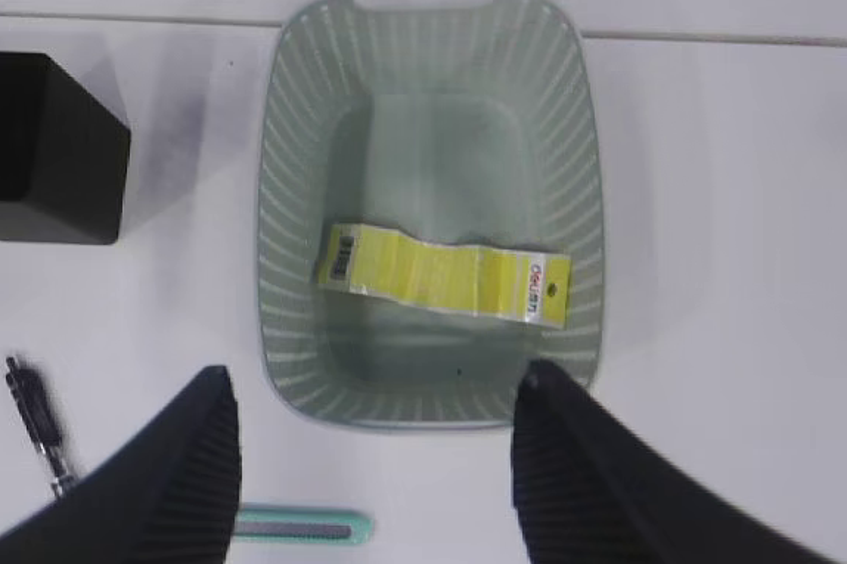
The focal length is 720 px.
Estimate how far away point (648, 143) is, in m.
0.418
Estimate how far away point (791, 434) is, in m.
0.379
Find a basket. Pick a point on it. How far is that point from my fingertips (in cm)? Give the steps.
Where the fingertips would meet: at (371, 384), depth ≈ 12.1 cm
Basket: at (431, 118), depth ≈ 42.8 cm
Forward = object depth - fingertip depth = 42.8 - 12.1 = 30.7 cm
Right of the fingertips ≈ 3.3 cm
Down from the fingertips ≈ -9.3 cm
Total distance = √(forward² + right² + down²) = √(30.7² + 3.3² + (-9.3)²) = 32.2 cm
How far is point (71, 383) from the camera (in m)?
0.410
